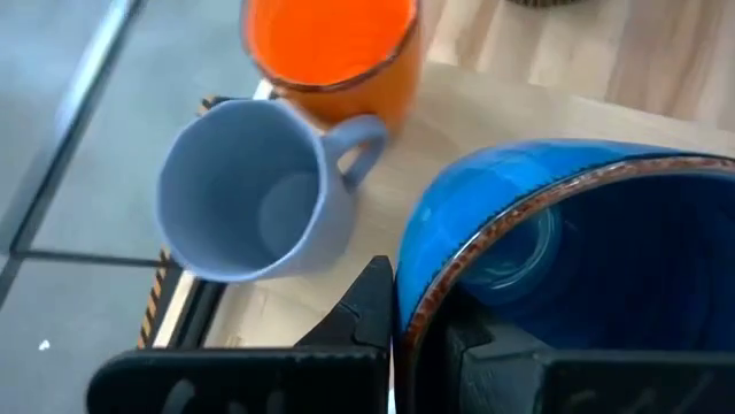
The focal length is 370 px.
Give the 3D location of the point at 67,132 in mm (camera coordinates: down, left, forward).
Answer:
(-310, 1214, 1474)

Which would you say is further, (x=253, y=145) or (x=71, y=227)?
(x=71, y=227)

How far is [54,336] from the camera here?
50.99 inches

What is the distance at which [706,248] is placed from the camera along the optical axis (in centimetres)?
10.0

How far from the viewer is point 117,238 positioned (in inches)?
52.30

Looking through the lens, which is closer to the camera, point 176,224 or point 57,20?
point 176,224

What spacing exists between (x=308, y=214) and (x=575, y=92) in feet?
0.76

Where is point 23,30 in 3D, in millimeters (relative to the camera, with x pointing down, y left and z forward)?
(-782, 1509, 1610)

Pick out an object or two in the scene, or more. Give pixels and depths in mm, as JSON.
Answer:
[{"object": "light blue mug", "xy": [247, 190], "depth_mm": 244}]

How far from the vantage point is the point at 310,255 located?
7.33 inches

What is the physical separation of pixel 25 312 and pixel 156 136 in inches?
31.17

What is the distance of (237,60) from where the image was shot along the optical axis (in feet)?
4.54

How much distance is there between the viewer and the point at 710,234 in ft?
0.32

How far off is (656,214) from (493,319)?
0.07 meters

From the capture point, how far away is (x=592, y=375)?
0.04 metres

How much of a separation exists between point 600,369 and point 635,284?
0.11 metres

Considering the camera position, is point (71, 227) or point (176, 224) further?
point (71, 227)

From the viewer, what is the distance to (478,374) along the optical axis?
0.05 m
